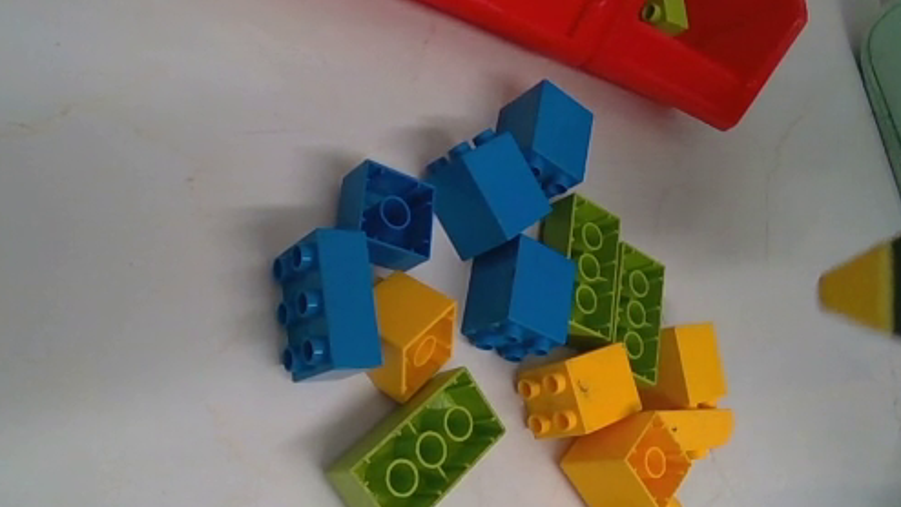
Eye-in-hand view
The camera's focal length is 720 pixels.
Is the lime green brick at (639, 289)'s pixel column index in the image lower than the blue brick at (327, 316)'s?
no

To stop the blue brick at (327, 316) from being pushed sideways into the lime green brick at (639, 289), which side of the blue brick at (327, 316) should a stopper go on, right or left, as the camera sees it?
right

